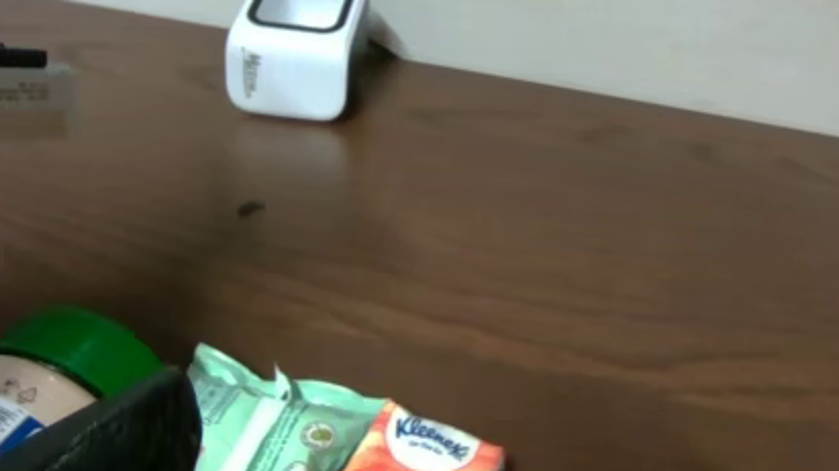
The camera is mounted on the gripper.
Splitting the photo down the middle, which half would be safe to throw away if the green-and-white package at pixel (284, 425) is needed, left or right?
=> Right.
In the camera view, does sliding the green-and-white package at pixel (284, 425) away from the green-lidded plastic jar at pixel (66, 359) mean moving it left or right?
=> Right.
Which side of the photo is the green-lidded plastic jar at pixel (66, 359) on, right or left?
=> Left.
